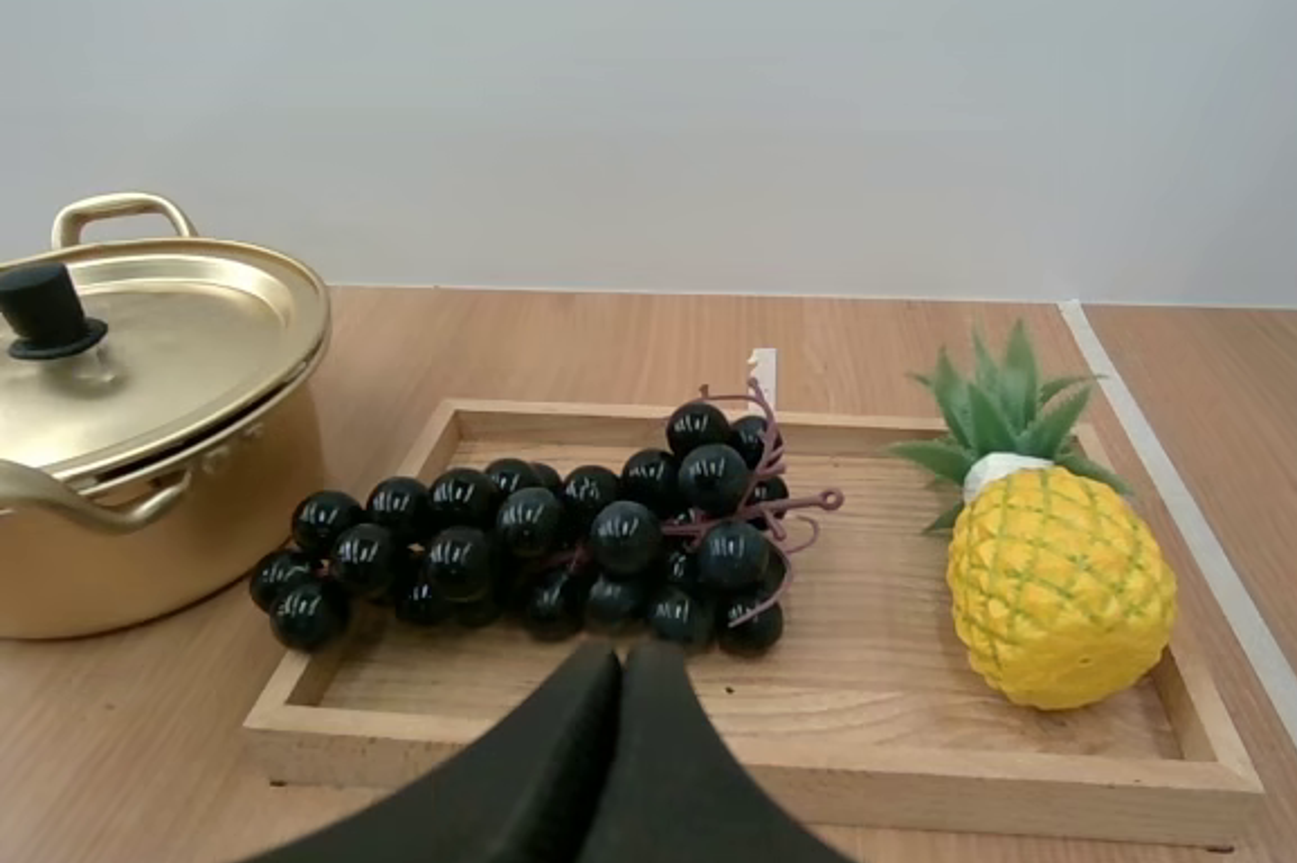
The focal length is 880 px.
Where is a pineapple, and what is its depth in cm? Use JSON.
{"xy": [1062, 583], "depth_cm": 22.0}
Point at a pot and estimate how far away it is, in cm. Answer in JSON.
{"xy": [158, 358], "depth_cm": 28.7}
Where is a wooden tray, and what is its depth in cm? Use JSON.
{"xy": [866, 724], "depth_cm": 24.8}
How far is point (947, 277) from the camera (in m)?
0.470
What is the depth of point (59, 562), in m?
0.257
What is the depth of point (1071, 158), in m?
0.428
